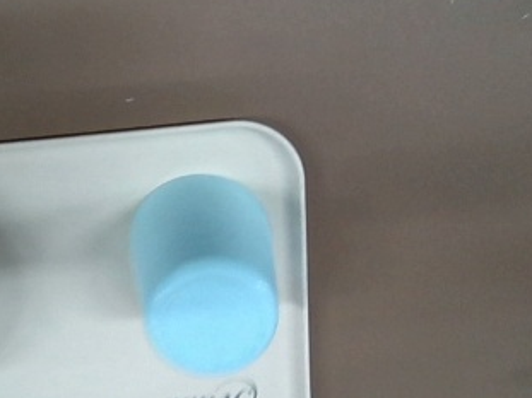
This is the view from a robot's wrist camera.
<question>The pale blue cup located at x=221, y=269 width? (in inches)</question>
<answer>Roughly 2.2 inches.</answer>
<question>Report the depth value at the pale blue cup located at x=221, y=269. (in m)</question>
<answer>The camera is 0.254 meters from the pale blue cup located at x=221, y=269.</answer>
